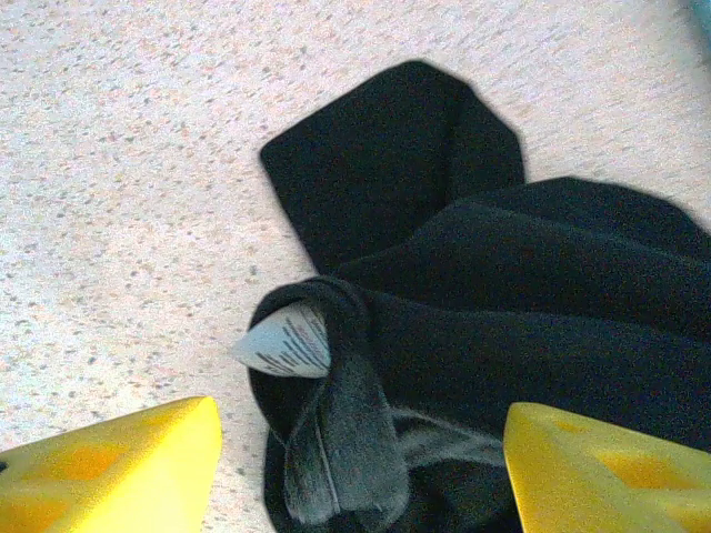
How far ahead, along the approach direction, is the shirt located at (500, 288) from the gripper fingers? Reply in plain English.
Looks like 6.8 centimetres.
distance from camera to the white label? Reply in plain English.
14.6 centimetres from the camera.
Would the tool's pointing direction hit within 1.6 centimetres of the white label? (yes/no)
No.
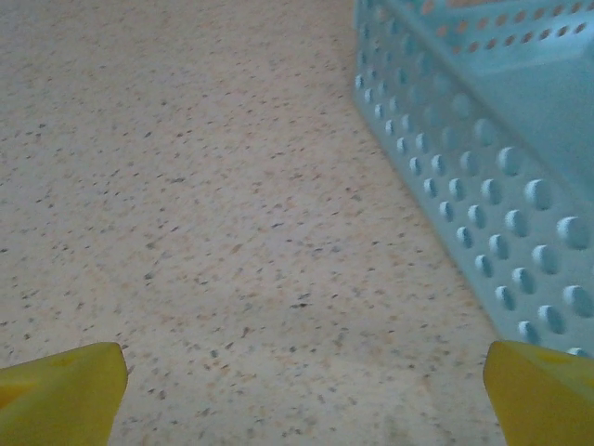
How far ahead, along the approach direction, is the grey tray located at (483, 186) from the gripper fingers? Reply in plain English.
Looks like 6.0 centimetres.
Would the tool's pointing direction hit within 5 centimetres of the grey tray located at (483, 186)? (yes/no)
No.
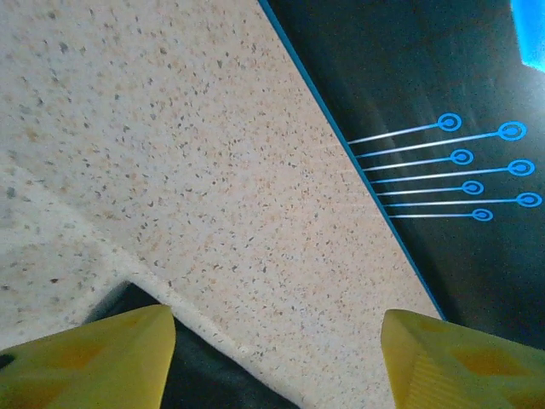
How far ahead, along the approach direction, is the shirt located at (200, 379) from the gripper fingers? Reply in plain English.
Looks like 6.6 centimetres.
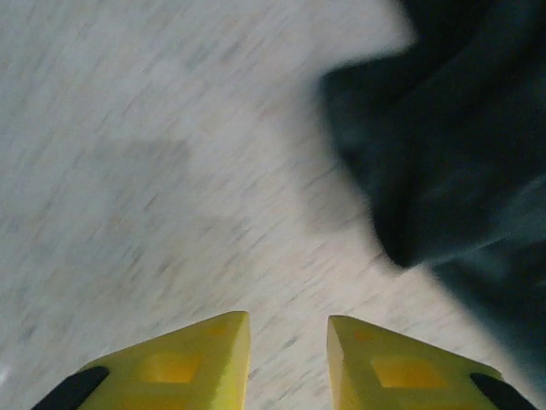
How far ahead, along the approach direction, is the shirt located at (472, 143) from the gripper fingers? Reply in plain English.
Looks like 8.9 centimetres.
